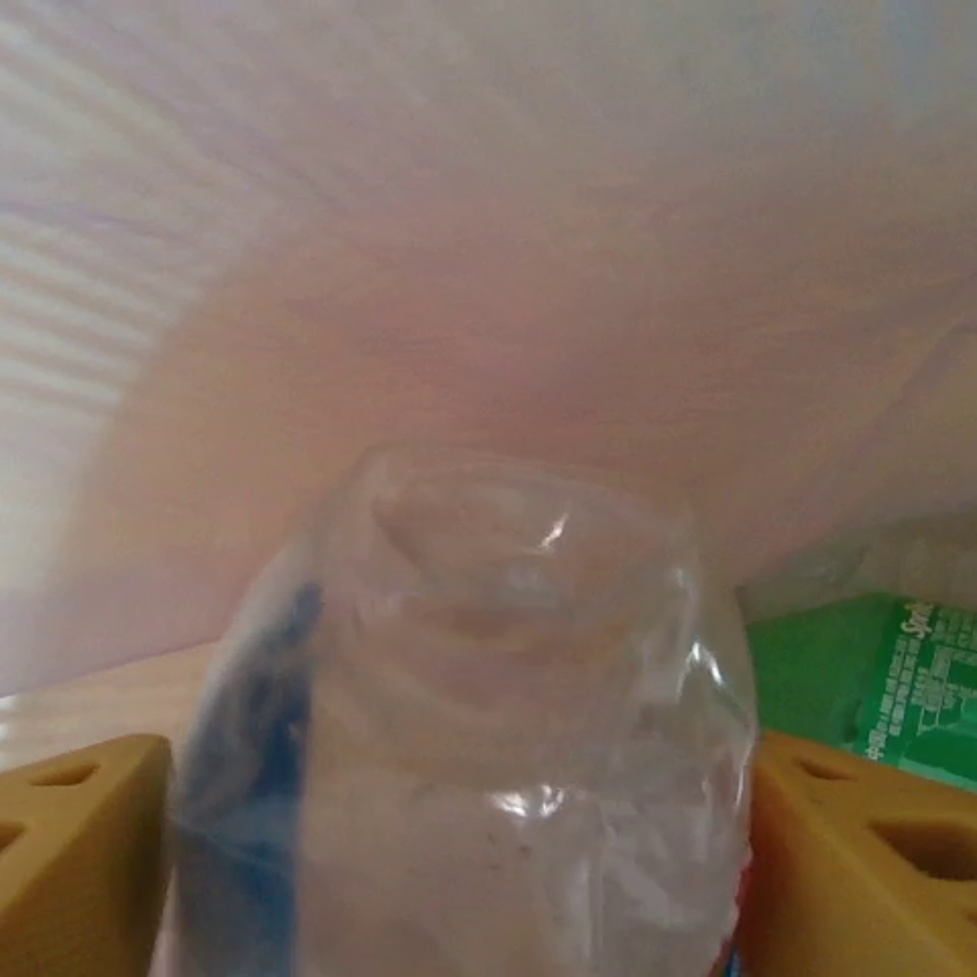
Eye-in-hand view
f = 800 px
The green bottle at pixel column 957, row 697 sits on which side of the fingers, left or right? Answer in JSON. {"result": "right"}
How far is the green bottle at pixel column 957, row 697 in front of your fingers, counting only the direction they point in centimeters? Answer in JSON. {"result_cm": 6.3}
